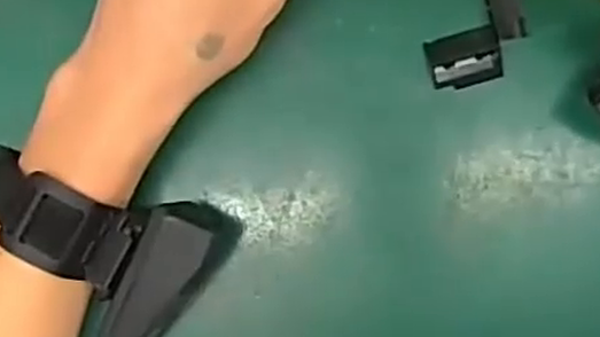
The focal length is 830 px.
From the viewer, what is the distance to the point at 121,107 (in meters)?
0.339

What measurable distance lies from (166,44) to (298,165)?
8.9cm

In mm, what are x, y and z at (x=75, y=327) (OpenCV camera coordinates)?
(-100, 71, 371)

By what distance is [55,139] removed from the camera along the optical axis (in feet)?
1.154

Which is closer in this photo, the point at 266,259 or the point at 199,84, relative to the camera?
the point at 199,84

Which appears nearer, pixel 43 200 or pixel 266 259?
pixel 43 200

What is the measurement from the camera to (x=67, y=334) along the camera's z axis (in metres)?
0.367

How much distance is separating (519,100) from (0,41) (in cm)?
25.1

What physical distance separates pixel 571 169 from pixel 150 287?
196 millimetres

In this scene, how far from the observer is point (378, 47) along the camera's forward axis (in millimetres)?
383

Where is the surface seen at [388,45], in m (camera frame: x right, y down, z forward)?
(0.041, -0.057, 0.384)

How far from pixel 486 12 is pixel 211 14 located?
13.1 centimetres

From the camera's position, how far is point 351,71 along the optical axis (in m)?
0.384

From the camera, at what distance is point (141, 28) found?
335 mm

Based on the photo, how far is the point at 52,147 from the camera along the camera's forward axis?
0.351 metres

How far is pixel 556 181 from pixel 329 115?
0.109 metres

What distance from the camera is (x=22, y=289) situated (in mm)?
344

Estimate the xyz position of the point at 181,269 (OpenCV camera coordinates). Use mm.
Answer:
(-50, 43, 354)

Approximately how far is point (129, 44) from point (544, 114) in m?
0.193

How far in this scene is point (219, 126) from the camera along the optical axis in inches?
14.85

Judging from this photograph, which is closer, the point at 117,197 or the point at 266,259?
the point at 117,197
